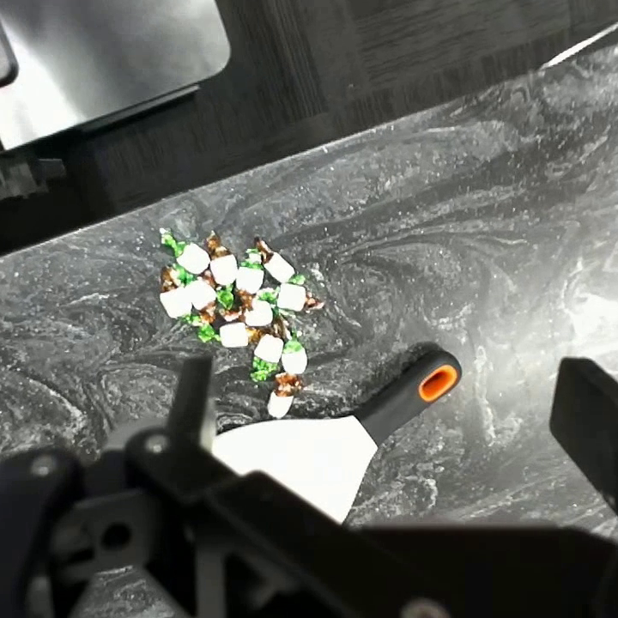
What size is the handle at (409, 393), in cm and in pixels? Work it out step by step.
Actual size ≈ 9.6 cm
Endpoints: (365, 428), (455, 358)
Apparent size = √((455 − 365)² + (428 − 358)²) = 114 px
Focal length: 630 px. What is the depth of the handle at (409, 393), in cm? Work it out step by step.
Depth = focal length × actual size / apparent size = 630 × 9.6 / 114 = 53.1 cm
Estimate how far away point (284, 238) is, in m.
0.515
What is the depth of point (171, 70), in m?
0.471
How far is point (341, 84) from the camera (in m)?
1.444
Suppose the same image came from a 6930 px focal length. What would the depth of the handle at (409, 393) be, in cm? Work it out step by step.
Depth = focal length × actual size / apparent size = 6930 × 9.6 / 114 = 583.6 cm
